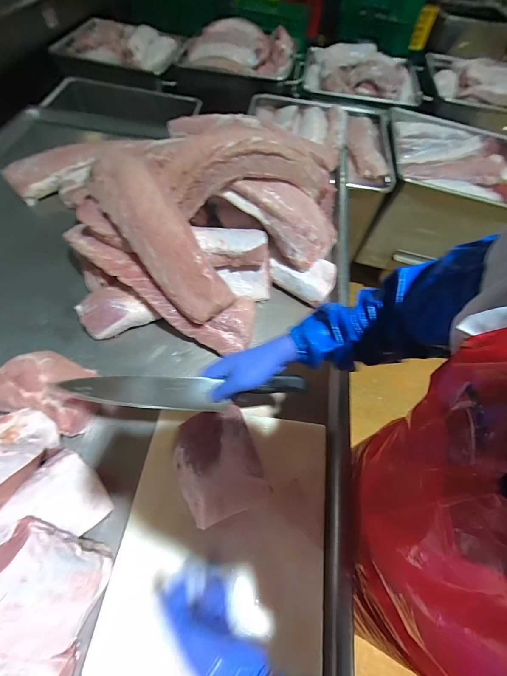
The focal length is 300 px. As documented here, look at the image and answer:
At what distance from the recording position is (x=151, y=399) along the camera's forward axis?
0.436 m

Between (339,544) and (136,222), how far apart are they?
2.087ft

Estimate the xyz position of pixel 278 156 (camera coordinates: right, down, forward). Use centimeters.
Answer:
(4.8, -34.5, 57.0)

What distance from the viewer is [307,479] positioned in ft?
1.665

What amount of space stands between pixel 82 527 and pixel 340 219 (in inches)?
35.09

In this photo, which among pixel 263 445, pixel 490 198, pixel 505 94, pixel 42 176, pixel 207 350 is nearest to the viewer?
pixel 263 445

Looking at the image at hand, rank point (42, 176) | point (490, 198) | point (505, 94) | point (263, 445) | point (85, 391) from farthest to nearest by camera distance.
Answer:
1. point (505, 94)
2. point (490, 198)
3. point (42, 176)
4. point (263, 445)
5. point (85, 391)

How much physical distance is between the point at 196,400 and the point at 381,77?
201.1 cm

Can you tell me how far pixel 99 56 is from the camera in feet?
5.859

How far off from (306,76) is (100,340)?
194.9 cm

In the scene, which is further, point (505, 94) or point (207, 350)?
point (505, 94)

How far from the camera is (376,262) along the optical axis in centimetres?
150.7

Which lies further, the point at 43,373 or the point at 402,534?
the point at 43,373

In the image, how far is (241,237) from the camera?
0.624m

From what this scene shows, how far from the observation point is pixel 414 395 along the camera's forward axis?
1.340m

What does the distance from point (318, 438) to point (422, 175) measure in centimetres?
121.4

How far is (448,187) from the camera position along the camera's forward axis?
1.201 m

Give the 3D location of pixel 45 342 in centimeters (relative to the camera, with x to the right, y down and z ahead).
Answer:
(-43.2, 1.0, 62.1)

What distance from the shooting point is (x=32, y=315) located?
0.656m

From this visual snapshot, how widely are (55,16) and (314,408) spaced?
2527mm

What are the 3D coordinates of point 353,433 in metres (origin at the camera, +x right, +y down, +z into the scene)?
(0.445, 0.422, 1.323)

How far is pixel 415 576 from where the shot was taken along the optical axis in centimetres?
23.2

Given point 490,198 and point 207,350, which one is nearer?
point 207,350
